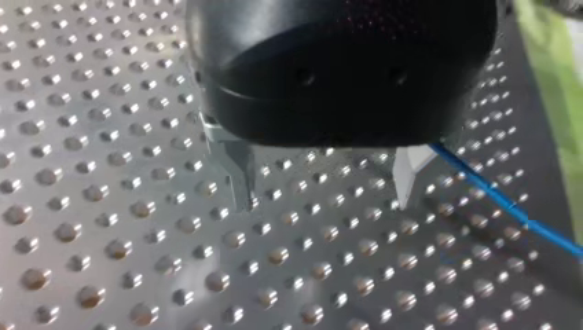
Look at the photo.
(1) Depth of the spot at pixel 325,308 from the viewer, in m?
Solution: Approximately 0.173 metres.
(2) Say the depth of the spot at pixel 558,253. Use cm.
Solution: The spot at pixel 558,253 sits about 23.0 centimetres away.
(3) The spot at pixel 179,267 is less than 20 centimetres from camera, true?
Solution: Yes.
